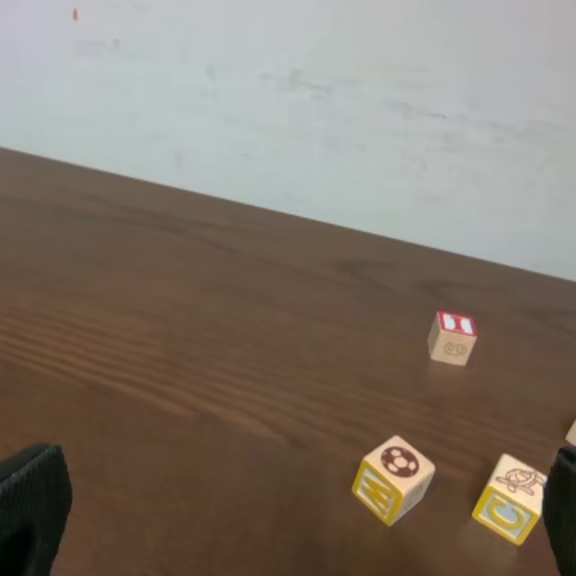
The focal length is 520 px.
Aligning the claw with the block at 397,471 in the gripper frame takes 5.1 cm right and 14.0 cm down.
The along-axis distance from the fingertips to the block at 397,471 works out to 13.8 cm.
